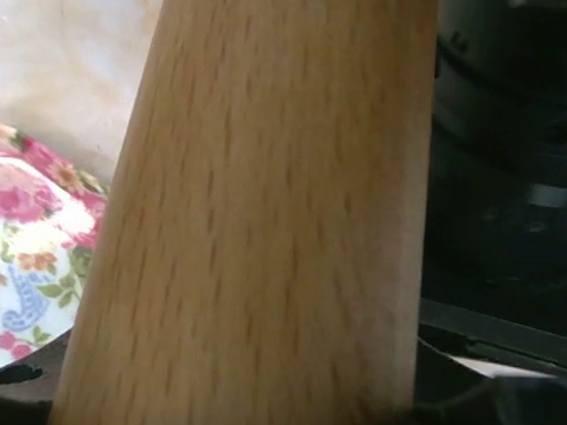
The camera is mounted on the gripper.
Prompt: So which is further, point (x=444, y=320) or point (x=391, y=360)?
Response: point (x=444, y=320)

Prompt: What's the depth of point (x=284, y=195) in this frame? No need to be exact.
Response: approximately 7 centimeters

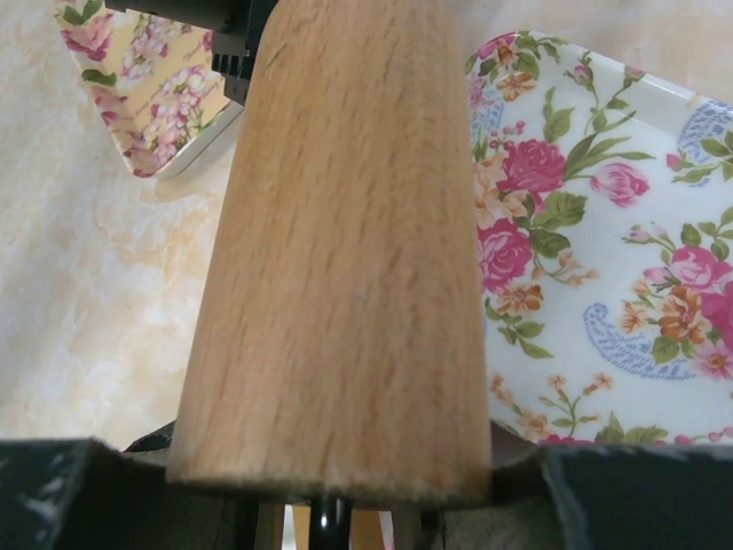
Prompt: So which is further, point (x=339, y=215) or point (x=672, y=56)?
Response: point (x=672, y=56)

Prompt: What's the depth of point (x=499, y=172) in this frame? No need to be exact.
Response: approximately 21 centimeters

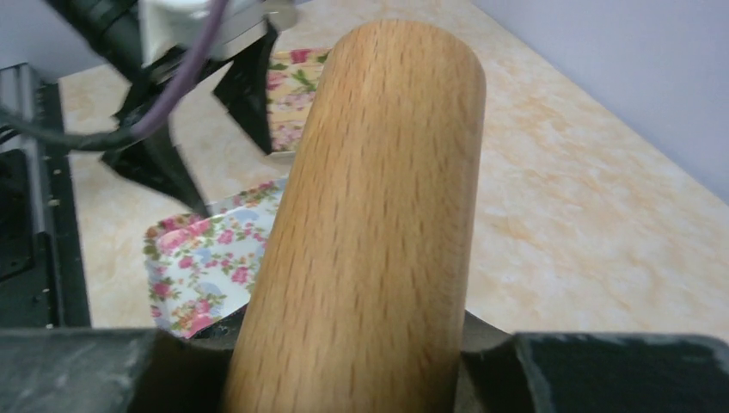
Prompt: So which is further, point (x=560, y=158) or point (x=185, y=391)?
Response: point (x=560, y=158)

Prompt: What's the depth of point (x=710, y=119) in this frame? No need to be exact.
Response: approximately 43 centimeters

